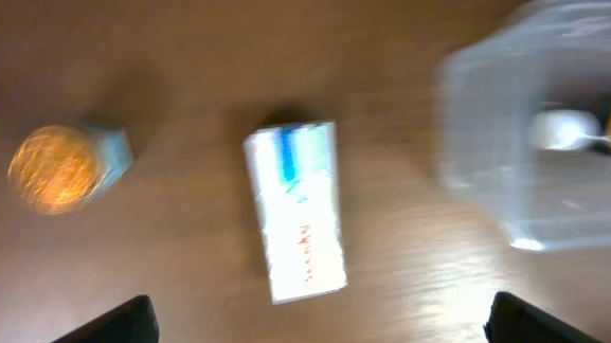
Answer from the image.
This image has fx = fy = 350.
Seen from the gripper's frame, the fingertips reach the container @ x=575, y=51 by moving 20.5 cm to the right, 5.3 cm up and 23.1 cm forward.
